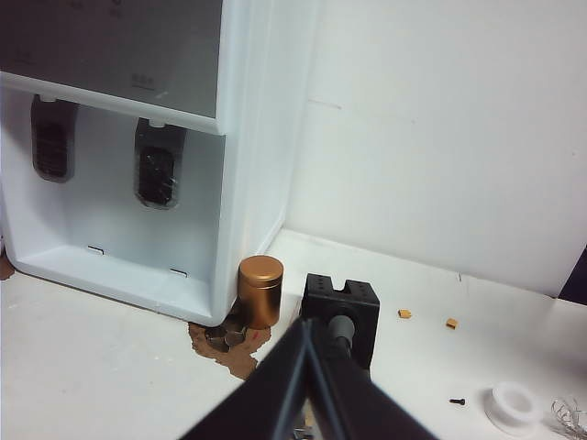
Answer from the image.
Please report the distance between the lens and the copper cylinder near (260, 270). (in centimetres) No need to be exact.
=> 42
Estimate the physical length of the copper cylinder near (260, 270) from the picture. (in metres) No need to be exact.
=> 0.08
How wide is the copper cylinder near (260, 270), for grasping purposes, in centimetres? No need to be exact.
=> 4
